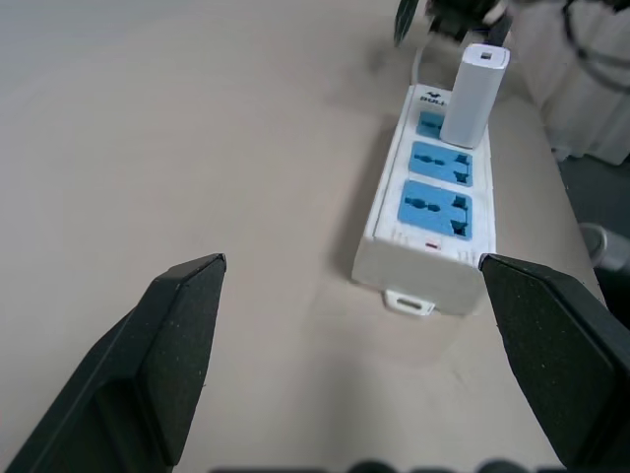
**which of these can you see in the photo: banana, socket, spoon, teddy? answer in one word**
socket

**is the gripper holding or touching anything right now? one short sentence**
no, the gripper is open and isn't holding anything.

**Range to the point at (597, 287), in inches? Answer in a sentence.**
From the lens, the point at (597, 287) is about 7.9 in away.

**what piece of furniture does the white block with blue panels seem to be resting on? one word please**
table

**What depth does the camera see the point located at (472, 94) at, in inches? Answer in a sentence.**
The scene depth at the point located at (472, 94) is 8.0 in.

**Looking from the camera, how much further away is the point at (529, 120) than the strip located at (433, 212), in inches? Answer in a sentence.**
Taking the strip located at (433, 212) as the reference, the point at (529, 120) is farther away by 5.9 in.

